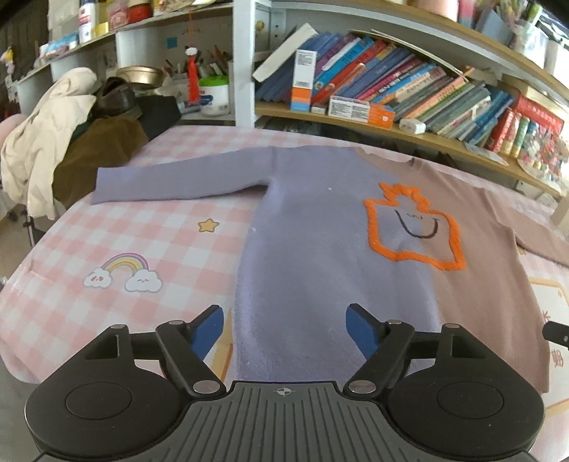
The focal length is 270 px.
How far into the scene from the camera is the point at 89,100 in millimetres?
433

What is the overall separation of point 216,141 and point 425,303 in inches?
18.15

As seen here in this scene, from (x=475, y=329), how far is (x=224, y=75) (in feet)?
2.45

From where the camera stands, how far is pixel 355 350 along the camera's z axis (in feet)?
0.64

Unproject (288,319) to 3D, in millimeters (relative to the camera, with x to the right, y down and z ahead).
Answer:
(3, 62, 216)

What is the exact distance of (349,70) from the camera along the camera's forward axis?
1.598ft

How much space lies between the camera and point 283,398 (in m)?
0.06

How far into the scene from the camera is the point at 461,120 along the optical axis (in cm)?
49.0

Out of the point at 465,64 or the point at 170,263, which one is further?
the point at 465,64

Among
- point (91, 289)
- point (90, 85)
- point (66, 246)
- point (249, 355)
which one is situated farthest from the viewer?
point (90, 85)

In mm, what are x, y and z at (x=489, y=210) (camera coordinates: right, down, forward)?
(362, -62, 366)

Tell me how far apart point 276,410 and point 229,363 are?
15.7 cm

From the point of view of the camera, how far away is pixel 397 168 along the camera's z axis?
43.3cm

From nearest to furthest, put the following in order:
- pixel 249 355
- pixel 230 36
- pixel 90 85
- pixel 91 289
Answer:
pixel 249 355
pixel 91 289
pixel 90 85
pixel 230 36

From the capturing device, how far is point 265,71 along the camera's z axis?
0.44 meters

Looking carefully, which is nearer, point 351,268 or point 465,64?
point 351,268

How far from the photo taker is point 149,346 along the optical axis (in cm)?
8.2

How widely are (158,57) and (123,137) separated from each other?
0.52 meters

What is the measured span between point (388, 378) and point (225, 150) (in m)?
0.47

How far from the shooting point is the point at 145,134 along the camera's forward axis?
435 millimetres

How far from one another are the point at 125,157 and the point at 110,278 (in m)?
0.28

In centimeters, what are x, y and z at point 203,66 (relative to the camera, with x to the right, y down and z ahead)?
(-23.1, -50.4, 59.8)
